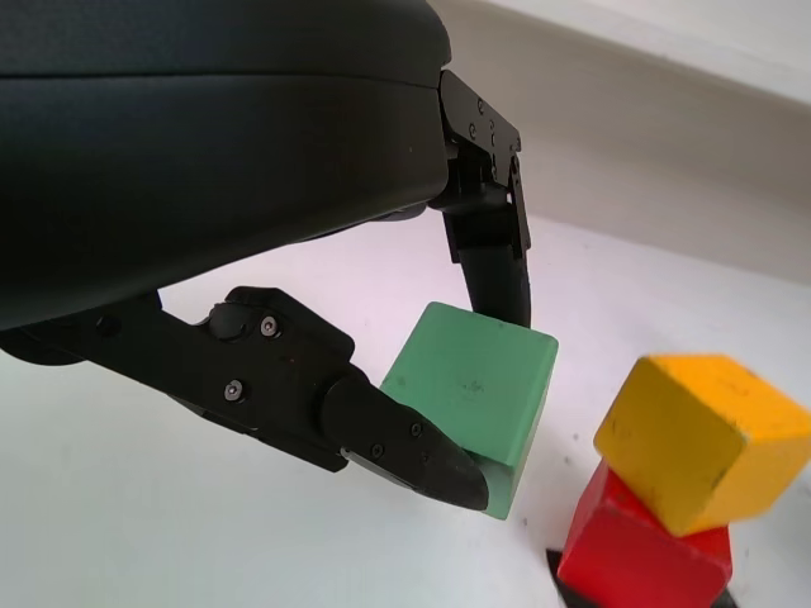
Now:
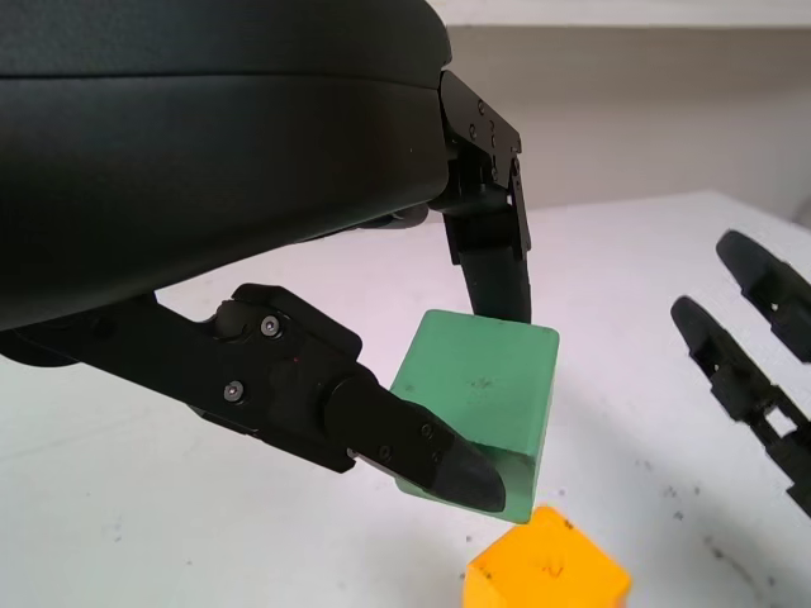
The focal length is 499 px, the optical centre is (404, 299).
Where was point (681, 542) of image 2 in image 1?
[784, 535]
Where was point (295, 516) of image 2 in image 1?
[394, 347]
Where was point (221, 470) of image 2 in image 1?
[331, 293]
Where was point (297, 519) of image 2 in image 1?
[395, 349]
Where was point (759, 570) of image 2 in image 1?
out of view
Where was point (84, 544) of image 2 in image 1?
[197, 287]
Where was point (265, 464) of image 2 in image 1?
[373, 304]
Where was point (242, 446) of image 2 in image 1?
[354, 286]
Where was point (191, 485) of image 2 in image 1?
[302, 291]
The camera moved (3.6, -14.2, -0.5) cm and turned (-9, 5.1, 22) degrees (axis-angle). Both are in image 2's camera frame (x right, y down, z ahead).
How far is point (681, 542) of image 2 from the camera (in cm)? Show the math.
Same point in image 1: (784, 535)
Lens distortion: small
Without the rotation = (784, 535) rotated by (9, -5.1, -22) degrees = (747, 303)
Parallax in y = 303 − 542 = -239 px
Pixels from centre = 303 − 299 = 4 px
Depth = (focal length × move down − pixels from centre × move ahead) / parallax = (499 × (-14.2) − 4 × (-0.5)) / (-239) = (-7085.8 − (-2)) / (-239) = -7083.8 / (-239) = 29.6 cm
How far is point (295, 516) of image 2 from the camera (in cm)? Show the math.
Same point in image 1: (394, 347)
Lens distortion: small
Without the rotation = (394, 347) rotated by (9, -5.1, -22) degrees = (354, 279)
Parallax in y = 279 − 516 = -237 px
Pixels from centre = 279 − 299 = -20 px
Depth = (focal length × move down − pixels from centre × move ahead) / parallax = (499 × (-14.2) − (-20) × (-0.5)) / (-237) = (-7085.8 − 10) / (-237) = -7095.8 / (-237) = 29.9 cm
